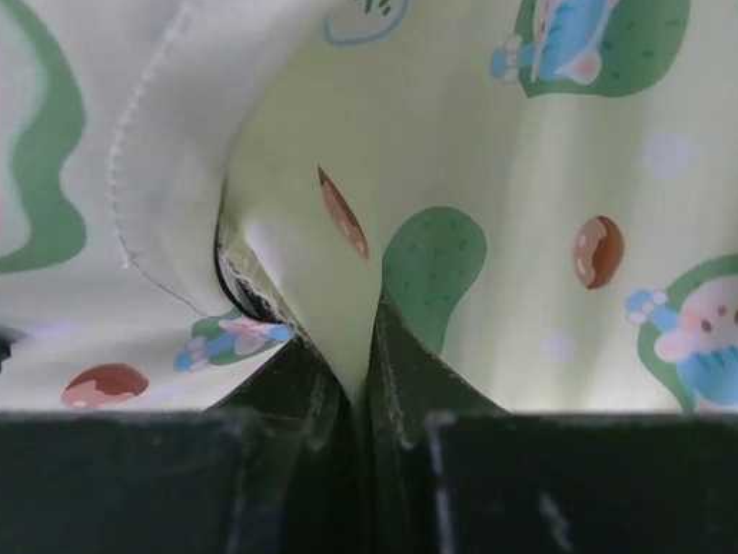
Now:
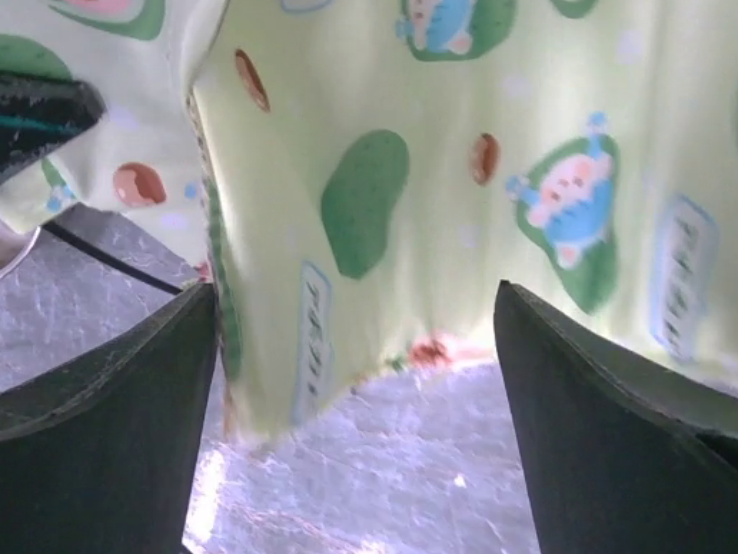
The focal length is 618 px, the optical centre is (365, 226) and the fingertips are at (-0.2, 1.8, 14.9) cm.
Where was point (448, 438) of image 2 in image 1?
out of view
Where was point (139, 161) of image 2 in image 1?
[101, 363]
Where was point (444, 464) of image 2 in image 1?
out of view
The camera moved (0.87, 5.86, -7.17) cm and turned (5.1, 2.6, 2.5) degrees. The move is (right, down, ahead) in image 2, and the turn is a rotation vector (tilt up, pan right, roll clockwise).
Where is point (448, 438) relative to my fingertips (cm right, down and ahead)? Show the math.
In image 1: out of view, so can't triangulate
Depth ≈ 26.3 cm
Right of the camera = (x - centre x) · depth / focal length = (448 - 365) · 26.3 / 618 = 3.5 cm
Down from the camera = (y - centre y) · depth / focal length = (438 - 226) · 26.3 / 618 = 9.0 cm
From the fingertips = (right, down, depth) - fingertips = (3.5, 9.0, 26.3) - (-0.2, 1.8, 14.9) = (3.7, 7.2, 11.4) cm
Would the fingertips close on that exact spot? no
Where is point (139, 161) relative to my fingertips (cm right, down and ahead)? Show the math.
In image 1: (101, 363)
Lens distortion: small
With the camera's turn undone = (101, 363) rotated by (-5.1, -2.6, -2.5) degrees = (68, 438)
Parallax in y = 438 - 161 = 277 px
Pixels from centre = 438 - 226 = 212 px
Depth = (focal length · move down - pixels from centre · move ahead) / parallax = (618 · 5.86 - 212 · (-7.17)) / 277 = (3621.48 - (-1520.04)) / 277 = 5141.52 / 277 = 18.6 cm
Right of the camera = (x - centre x) · depth / focal length = (139 - 365) · 18.6 / 618 = -6.8 cm
Down from the camera = (y - centre y) · depth / focal length = (161 - 226) · 18.6 / 618 = -2.0 cm
From the fingertips = (right, down, depth) - fingertips = (-6.8, -2.0, 18.6) - (-0.2, 1.8, 14.9) = (-6.6, -3.8, 3.7) cm
Would the fingertips close on that exact spot? no
